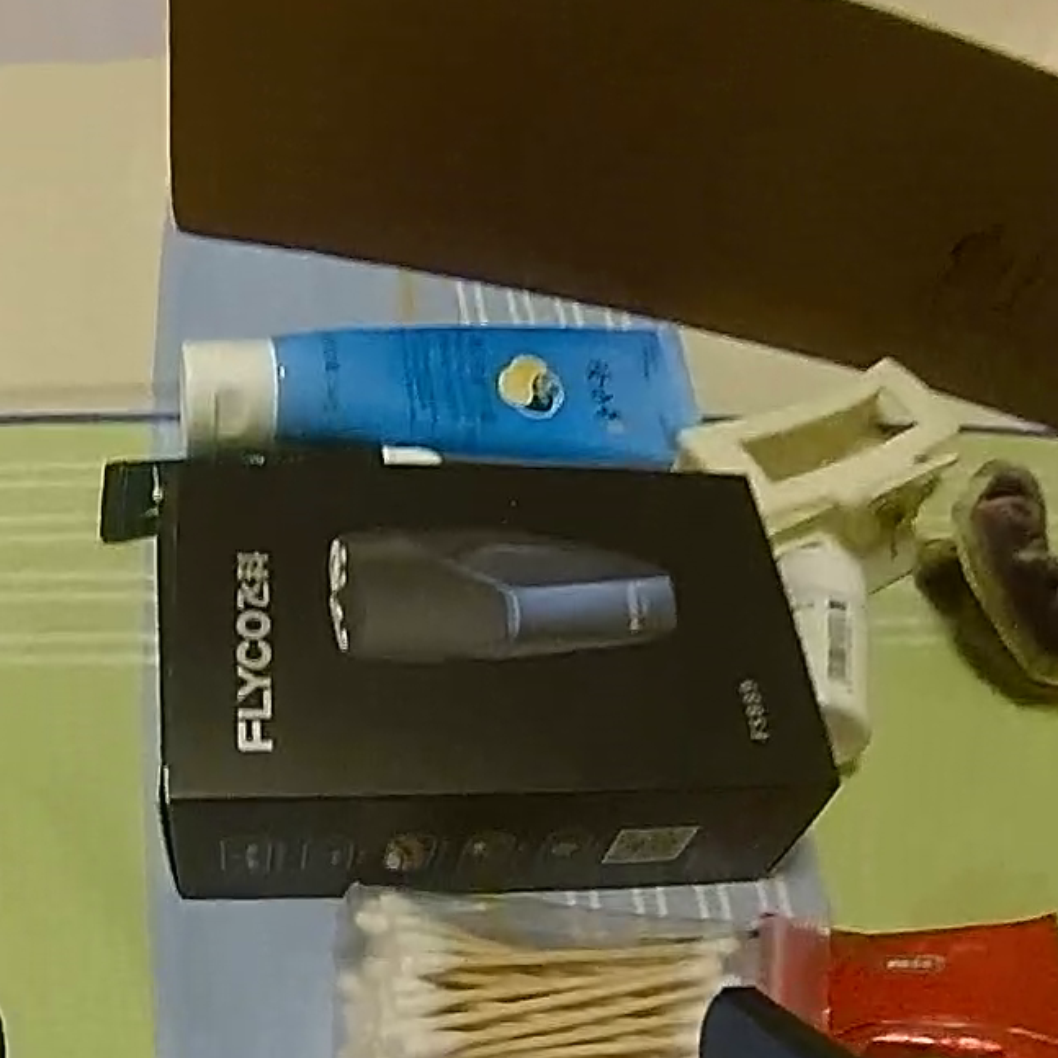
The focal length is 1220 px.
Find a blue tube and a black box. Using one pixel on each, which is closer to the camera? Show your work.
Blue tube: at (530, 394), depth ~ 31.1 cm
Black box: at (422, 674), depth ~ 22.4 cm
Comparison: 22.4 < 31.1
Closer to the camera: black box
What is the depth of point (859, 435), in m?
0.31
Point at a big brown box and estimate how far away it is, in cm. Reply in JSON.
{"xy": [658, 25], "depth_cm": 25.4}
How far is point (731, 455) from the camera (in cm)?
28.6
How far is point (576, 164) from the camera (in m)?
0.30
